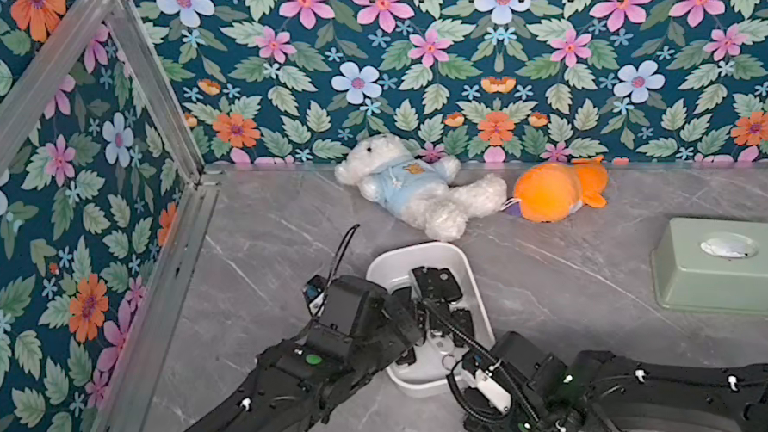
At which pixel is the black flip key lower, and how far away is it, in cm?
(435, 286), 101.4 cm
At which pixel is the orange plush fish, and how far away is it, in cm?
(545, 192), 109.1 cm
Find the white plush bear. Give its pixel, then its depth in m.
(428, 196), 1.053 m
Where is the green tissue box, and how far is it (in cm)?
(740, 267), 97.1 cm
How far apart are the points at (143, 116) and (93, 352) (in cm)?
41.0
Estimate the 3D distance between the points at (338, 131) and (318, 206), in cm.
15.0
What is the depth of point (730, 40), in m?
1.06
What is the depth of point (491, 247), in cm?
111.5
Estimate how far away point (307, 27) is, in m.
1.03
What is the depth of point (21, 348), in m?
0.81
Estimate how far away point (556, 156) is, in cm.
124.8
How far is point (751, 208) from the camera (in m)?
1.17
